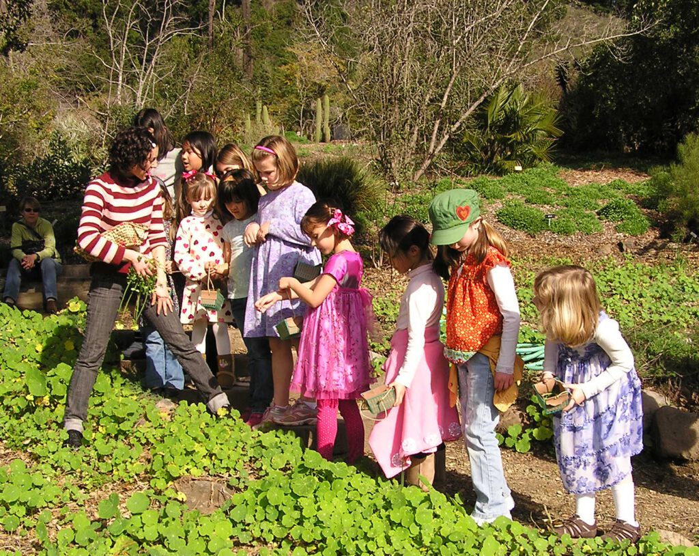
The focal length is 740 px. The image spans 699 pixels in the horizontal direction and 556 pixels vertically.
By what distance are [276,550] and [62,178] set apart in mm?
9275

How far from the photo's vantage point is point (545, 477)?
14.1 feet

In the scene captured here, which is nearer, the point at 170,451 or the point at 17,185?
the point at 170,451

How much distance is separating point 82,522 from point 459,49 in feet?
29.4

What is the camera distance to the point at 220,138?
1459 centimetres

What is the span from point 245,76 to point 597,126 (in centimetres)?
920

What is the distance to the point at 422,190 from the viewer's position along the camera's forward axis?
11219 mm

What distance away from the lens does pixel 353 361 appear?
3.85m

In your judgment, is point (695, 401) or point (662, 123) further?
point (662, 123)

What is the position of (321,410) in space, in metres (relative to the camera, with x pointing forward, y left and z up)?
(3.90, 0.15, -0.70)

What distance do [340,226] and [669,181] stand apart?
778 cm

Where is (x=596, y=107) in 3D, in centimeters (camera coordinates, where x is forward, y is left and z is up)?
(1538, -515, 354)

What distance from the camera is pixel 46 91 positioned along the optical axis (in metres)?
13.9

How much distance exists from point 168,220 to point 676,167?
7803 millimetres

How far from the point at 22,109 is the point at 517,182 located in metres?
8.18

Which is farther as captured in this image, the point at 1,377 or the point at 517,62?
the point at 517,62

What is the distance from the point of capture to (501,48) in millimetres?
10898

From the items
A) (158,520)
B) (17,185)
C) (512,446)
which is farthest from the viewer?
(17,185)

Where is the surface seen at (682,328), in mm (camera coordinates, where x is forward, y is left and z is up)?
(6035, -2721, -415)

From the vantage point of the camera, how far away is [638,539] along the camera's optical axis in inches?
126

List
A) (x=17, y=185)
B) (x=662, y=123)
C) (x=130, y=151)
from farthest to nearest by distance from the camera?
(x=662, y=123) → (x=17, y=185) → (x=130, y=151)

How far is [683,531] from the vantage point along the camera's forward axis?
3520 millimetres

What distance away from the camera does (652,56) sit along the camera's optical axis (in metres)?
13.8
